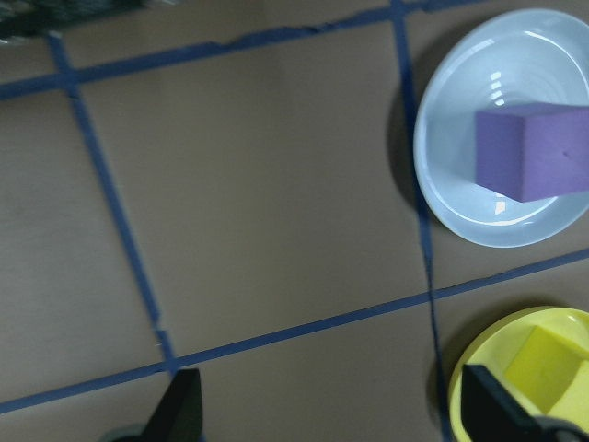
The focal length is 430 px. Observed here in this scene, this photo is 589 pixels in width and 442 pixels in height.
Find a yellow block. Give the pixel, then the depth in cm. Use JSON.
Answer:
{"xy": [552, 364], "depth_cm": 39.4}

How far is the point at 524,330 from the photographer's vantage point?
423mm

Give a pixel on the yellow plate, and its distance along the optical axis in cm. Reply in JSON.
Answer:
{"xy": [496, 351], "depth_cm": 42.6}

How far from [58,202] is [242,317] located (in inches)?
7.08

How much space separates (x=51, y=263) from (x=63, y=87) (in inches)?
5.53

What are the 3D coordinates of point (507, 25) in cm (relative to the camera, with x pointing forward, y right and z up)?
(33.1, 16.3, 15.2)

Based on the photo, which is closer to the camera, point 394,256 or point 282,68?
point 282,68

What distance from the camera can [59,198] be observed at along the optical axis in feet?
1.09

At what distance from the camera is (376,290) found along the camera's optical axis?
40.0 cm

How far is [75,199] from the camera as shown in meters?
0.33

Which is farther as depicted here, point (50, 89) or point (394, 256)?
point (394, 256)

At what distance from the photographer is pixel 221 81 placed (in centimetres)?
32.4

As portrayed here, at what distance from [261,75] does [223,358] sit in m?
0.25

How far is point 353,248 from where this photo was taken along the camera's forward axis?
383mm

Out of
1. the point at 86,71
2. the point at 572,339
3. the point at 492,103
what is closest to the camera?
the point at 86,71

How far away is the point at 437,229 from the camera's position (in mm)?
391

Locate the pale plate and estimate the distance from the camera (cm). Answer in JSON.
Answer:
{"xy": [460, 176], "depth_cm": 36.9}

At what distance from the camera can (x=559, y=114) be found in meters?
0.30

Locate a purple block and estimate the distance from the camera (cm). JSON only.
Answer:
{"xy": [532, 153], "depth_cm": 30.4}

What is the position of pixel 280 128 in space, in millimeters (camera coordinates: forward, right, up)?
(341, -14, 74)

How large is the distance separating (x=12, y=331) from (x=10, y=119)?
0.18 metres
